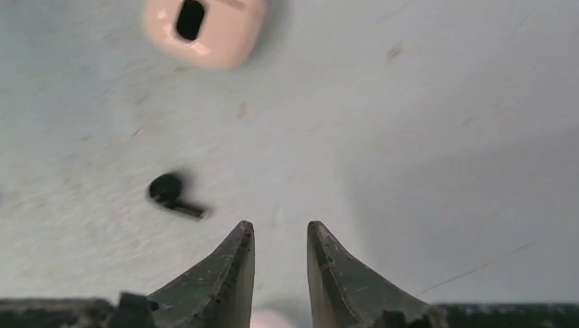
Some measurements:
Prompt: what depth is pixel (514, 48) at
Reply in plain English.
Response: About 0.191 meters from the camera.

Prompt: Quick sanity check: pixel (151, 298) more than 0.042 meters out from the camera? Yes or no?
Response: Yes

Prompt: i need the depth for pixel (178, 202)
Reply in plain English.
Response: 0.208 meters from the camera.

Prompt: For this image, determine the depth of pixel (109, 30). Reply in plain English.
Response: Somewhere near 0.209 meters.

Prompt: I want to know how far pixel (376, 213) is from the camera. Reply in plain English.
Response: Around 0.202 meters.

Prompt: distance from camera to pixel (44, 252)? Reply in plain English.
Response: Roughly 0.220 meters.

